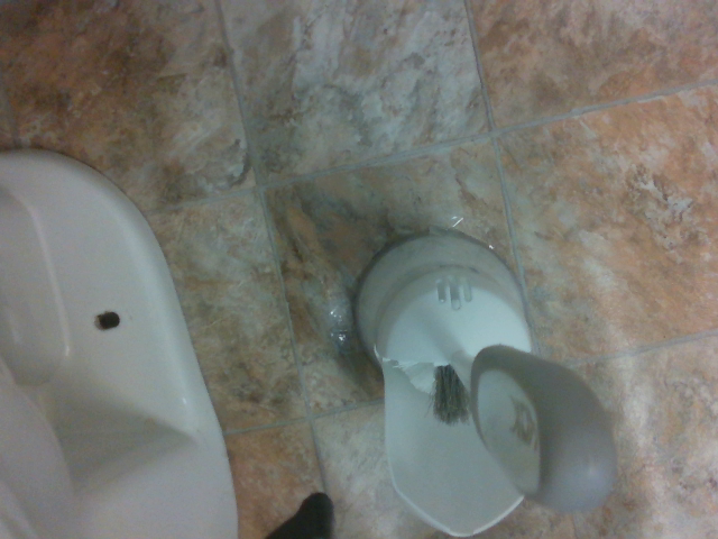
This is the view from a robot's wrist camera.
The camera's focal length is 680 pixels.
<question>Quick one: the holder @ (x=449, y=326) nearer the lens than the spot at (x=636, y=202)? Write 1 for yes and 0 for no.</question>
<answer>1</answer>
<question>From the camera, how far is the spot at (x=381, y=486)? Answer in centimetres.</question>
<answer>58.3 centimetres</answer>
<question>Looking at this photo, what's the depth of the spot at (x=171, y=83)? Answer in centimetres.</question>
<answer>57.1 centimetres</answer>
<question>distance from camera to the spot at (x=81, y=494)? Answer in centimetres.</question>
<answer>44.9 centimetres</answer>
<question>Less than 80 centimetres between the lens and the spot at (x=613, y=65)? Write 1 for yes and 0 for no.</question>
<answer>1</answer>
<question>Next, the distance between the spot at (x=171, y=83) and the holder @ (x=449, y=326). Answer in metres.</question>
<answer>0.332 metres</answer>
